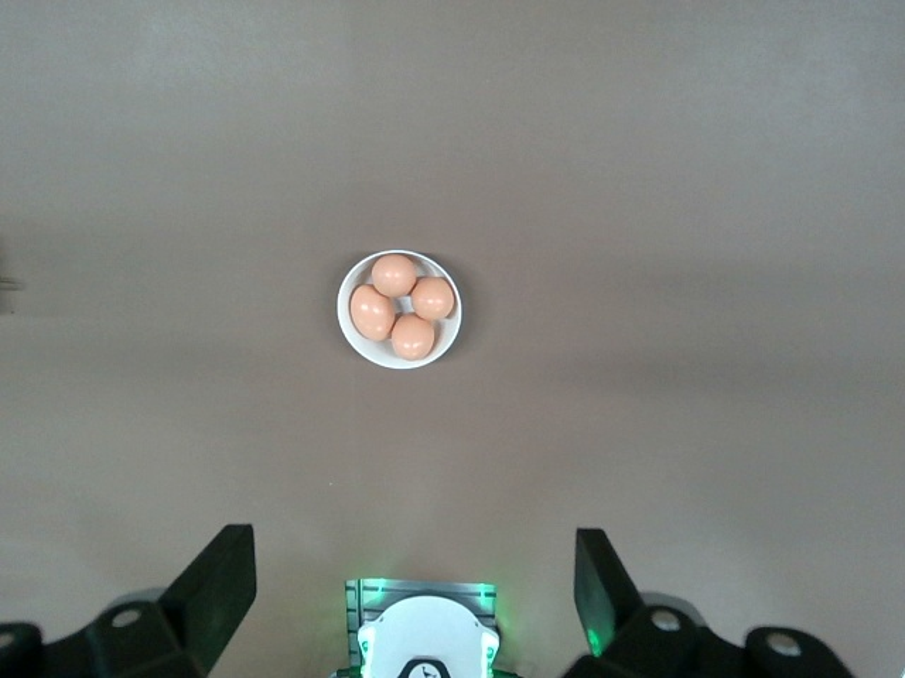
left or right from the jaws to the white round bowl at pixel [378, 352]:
left
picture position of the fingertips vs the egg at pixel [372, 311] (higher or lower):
lower
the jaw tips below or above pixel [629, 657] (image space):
above
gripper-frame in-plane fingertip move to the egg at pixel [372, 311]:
7 cm left, 5 cm up
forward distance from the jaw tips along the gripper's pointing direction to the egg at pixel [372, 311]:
37 cm
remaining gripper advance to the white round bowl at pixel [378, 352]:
39 cm
